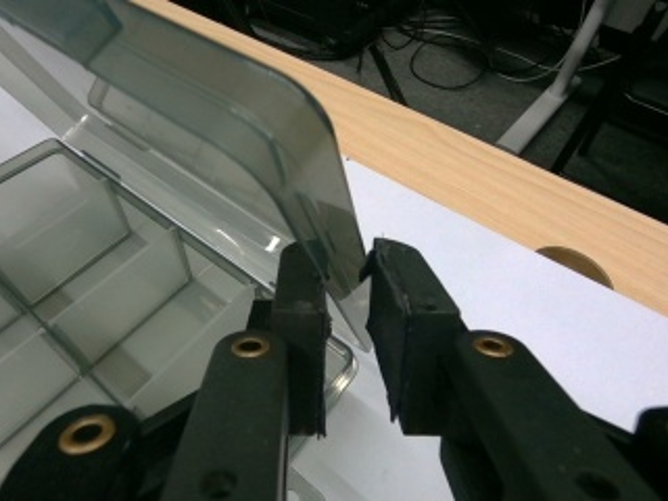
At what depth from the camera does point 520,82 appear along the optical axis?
153.9 centimetres

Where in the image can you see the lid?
(211, 126)

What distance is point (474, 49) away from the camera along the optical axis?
1.653 metres

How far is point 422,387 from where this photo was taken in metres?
0.079

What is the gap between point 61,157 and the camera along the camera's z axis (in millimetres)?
233

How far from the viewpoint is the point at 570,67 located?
54.68 inches

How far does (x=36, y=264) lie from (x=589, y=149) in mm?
1487

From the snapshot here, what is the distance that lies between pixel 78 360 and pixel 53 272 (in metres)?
0.054

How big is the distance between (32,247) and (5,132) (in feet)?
0.491

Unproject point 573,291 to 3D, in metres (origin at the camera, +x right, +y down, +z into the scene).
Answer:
(0.121, 0.021, 0.238)

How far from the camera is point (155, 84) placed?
0.237ft

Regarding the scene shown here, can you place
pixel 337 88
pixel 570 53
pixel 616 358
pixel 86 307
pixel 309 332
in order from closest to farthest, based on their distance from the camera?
pixel 309 332 → pixel 86 307 → pixel 616 358 → pixel 337 88 → pixel 570 53

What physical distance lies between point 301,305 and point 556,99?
161.3cm

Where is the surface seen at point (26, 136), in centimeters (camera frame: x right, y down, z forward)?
(-20.5, -7.6, 28.9)

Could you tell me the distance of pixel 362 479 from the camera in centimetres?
17.9

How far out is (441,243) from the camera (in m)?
0.255

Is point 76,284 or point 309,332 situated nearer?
point 309,332

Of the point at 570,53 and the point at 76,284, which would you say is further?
the point at 570,53
